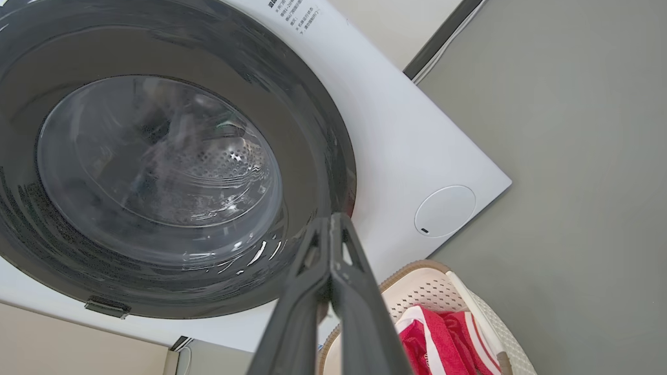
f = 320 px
the spot at <409, 223> camera distance:
0.49 meters
distance between the spot at <555, 321> and the spot at <409, 223>:
0.22 meters
distance camera to the spot at <555, 321>:
0.41 meters
closer: the spot at <93, 21> or the spot at <108, 138>:
the spot at <93, 21>
larger camera distance the spot at <240, 259> or the spot at <114, 365>:
the spot at <114, 365>
viewer distance to the spot at <8, 252>:
0.39 meters
